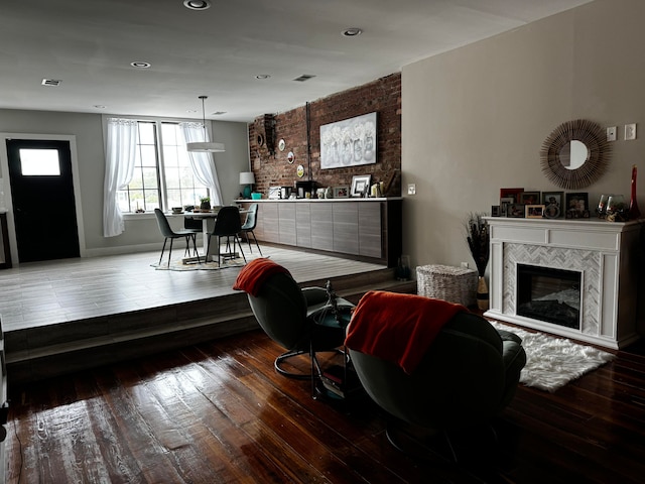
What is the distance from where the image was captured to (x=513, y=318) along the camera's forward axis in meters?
4.30

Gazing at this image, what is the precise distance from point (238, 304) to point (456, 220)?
2.72 metres

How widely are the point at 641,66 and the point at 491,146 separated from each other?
58.3 inches

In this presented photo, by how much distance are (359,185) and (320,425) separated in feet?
15.0

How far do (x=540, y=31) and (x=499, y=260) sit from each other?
2.22m

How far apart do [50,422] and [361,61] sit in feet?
15.5

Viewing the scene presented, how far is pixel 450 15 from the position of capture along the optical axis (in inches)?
158

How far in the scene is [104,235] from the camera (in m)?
8.12

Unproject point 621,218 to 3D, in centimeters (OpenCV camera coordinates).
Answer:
(238, -19, 350)

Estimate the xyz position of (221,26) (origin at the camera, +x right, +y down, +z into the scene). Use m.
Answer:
(-0.94, -1.99, 4.06)

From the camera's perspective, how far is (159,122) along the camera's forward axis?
8578mm

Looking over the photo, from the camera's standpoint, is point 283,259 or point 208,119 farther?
point 208,119

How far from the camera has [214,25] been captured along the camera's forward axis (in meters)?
4.03

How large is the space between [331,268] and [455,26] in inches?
125

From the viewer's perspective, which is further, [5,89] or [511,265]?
[5,89]

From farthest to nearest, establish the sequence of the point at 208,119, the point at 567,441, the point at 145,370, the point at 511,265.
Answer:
the point at 208,119, the point at 511,265, the point at 145,370, the point at 567,441

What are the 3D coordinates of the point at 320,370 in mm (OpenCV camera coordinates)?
(-10, 882, 3020)

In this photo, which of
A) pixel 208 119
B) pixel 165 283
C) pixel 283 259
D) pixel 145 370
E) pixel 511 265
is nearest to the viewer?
pixel 145 370

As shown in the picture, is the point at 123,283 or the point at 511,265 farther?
the point at 123,283

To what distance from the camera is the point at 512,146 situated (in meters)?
4.57

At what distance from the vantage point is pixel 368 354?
1.99 meters

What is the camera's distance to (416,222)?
19.0 feet

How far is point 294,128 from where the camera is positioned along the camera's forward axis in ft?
26.7
